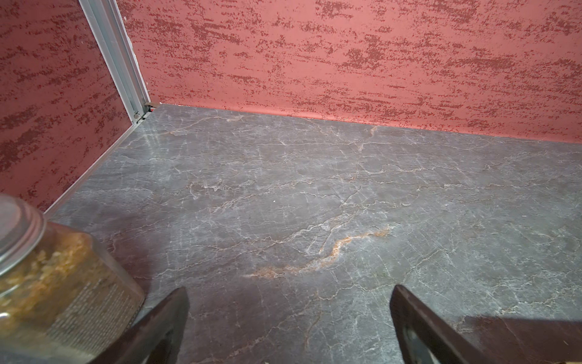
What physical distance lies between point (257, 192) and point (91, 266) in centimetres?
17.0

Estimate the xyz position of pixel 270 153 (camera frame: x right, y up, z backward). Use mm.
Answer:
(-29, 40, -327)

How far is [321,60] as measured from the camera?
14.94 inches

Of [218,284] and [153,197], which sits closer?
[218,284]

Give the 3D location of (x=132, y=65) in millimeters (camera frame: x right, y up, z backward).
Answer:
(-286, 197, -374)

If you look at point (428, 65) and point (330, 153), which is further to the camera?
point (428, 65)

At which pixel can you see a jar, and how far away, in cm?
(63, 284), 10.5 cm

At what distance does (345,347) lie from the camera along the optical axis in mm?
164

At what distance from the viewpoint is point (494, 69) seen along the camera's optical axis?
387 mm

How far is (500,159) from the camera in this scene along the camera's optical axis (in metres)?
0.386

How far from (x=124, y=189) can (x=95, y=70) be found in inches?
8.91

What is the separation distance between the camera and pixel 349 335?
0.169 m

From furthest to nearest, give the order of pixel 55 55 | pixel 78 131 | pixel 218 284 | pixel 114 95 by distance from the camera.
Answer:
1. pixel 114 95
2. pixel 78 131
3. pixel 55 55
4. pixel 218 284

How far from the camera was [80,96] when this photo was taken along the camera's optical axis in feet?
1.017

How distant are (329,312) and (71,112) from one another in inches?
16.64

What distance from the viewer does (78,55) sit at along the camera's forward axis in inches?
11.89

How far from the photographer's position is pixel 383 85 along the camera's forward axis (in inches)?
16.05

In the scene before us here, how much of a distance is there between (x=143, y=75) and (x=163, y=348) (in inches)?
18.40
